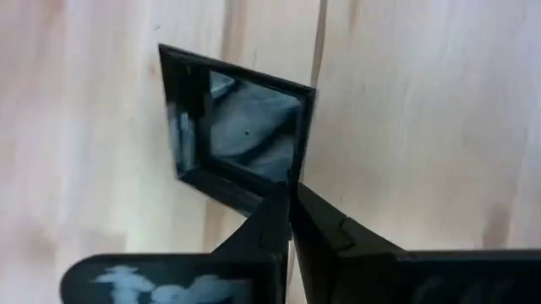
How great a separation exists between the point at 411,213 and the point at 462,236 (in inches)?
0.89

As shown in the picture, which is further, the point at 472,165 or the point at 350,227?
the point at 472,165

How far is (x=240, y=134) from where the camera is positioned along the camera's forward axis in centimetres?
12.4

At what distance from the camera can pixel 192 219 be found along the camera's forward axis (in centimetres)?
13.8

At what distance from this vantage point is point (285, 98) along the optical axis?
11.4 centimetres

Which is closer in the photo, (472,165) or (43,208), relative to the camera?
(472,165)

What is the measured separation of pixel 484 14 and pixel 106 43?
6.83 inches

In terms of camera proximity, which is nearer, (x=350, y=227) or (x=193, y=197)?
(x=350, y=227)

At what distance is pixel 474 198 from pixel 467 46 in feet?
0.21

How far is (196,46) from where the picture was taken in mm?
132

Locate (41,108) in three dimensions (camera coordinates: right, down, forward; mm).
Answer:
(-125, -23, 151)

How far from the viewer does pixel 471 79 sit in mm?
111

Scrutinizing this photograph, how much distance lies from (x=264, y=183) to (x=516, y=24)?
0.394ft

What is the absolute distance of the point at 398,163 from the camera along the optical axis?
119 millimetres

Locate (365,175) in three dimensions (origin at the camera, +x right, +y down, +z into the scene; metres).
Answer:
(0.043, 0.011, 0.121)

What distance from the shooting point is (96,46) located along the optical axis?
0.14 metres

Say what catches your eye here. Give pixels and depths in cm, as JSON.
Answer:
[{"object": "square dark glossy mini plate", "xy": [241, 127], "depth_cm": 12.3}]

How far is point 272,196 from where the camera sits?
90 millimetres
